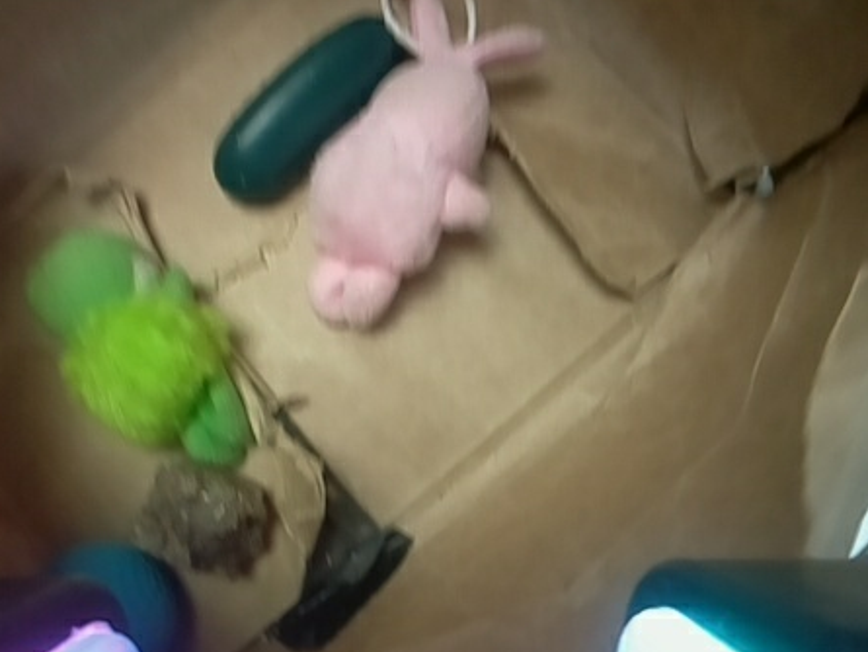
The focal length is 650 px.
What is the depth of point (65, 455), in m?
0.201
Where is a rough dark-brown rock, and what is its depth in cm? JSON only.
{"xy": [209, 512], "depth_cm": 17.5}
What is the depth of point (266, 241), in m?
0.207
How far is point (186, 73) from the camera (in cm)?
21.3
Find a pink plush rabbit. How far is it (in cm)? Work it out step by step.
Position in the image: (396, 170)
Opposite edges: (345, 325), (463, 42)
Span in pixels = √((463 − 345)² + (325 − 42)²) = 307 px
Actual span ≈ 8.8 cm
Distance = focal length × actual span ÷ span in pixels = 650 × 8.8 ÷ 307 = 18.6 cm
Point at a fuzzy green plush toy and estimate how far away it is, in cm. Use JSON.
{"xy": [143, 358], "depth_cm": 16.8}
